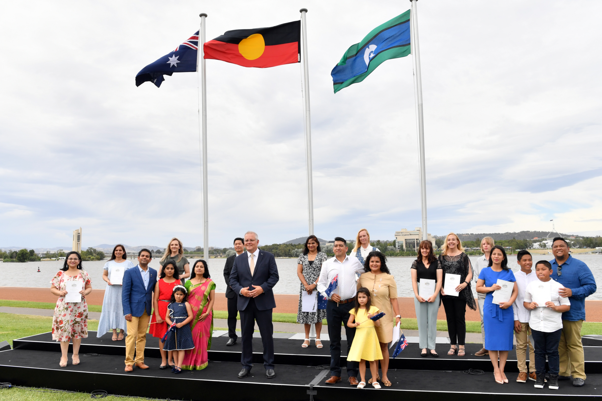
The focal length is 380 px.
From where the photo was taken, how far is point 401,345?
4855 mm

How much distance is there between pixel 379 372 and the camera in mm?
5232

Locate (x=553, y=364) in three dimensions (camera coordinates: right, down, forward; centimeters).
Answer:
(297, 193, 450)

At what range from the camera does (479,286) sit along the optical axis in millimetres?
5021

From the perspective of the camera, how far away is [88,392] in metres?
5.43

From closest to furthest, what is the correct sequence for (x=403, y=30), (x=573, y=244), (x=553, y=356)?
(x=553, y=356) < (x=573, y=244) < (x=403, y=30)

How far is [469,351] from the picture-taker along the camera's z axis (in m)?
6.01

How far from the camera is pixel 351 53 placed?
8.44m

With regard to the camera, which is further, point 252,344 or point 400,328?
point 252,344

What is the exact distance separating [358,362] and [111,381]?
11.2ft

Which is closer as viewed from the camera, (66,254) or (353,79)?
(66,254)

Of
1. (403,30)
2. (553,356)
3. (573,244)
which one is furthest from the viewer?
(403,30)

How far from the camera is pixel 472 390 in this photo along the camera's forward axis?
4431mm

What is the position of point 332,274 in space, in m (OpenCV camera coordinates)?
(0.40, 0.95, 4.95)

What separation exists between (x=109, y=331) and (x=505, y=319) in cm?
760

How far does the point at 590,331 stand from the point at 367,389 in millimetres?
7211

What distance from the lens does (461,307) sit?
19.0ft

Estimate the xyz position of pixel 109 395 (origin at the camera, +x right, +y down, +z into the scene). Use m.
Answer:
(-2.62, 2.66, 5.31)

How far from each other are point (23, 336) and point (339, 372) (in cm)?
803

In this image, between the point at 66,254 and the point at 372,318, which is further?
the point at 66,254

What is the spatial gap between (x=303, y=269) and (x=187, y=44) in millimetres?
6121

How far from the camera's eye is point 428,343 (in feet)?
19.0

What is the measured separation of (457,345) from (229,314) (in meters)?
3.88
